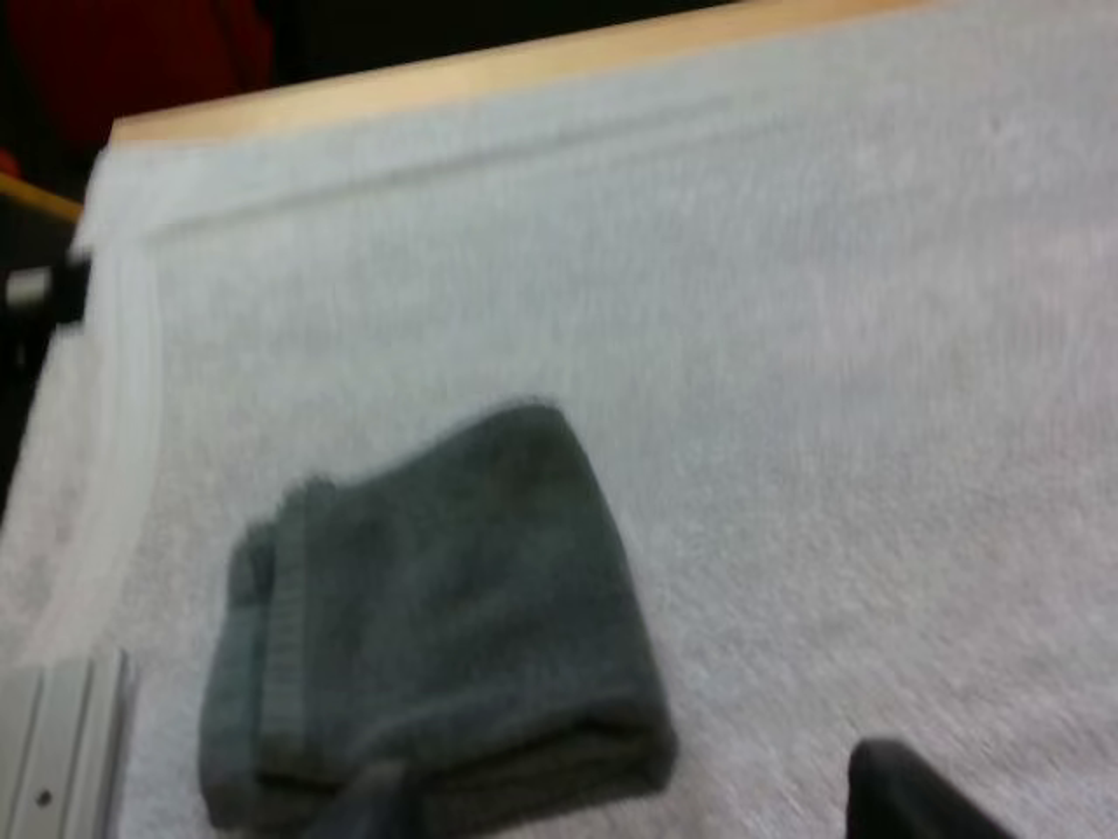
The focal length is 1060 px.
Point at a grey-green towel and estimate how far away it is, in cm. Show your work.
Location: (432, 628)
Endpoints: (206, 693), (632, 586)
Size in pixels = √((632 - 206)² + (693 - 586)²) = 439 px
Physical size ≈ 14.6 cm
Depth = focal length × physical size / size in pixels = 1060 × 14.6 / 439 = 35.3 cm
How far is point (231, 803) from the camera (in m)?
0.341
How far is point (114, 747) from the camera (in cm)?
37.2
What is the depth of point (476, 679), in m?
0.347
